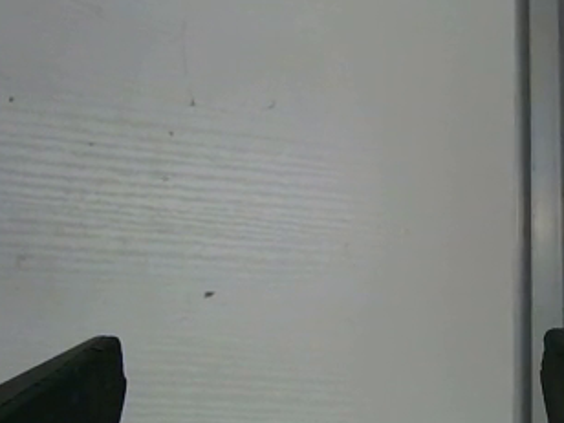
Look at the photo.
Q1. The surface at [357, 44] is how far from the camera, in mm? Format: JSON
A1. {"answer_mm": 368}

Q2. how far between the surface at [277, 326] and the surface at [466, 160]
I need it in mm. Format: JSON
A2. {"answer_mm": 136}

Q3. distance camera the surface at [72, 368]
I need it in mm. Format: JSON
A3. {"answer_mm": 126}

Q4. how far apart the surface at [357, 44] and the surface at [378, 118]
I need it in mm. Format: JSON
A4. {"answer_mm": 39}

Q5. How far from the camera would you say the surface at [392, 178] is, in mm? Format: JSON
A5. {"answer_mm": 361}

Q6. How far does the camera sit from the surface at [182, 15], in mm? Format: JSON
A6. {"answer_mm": 340}

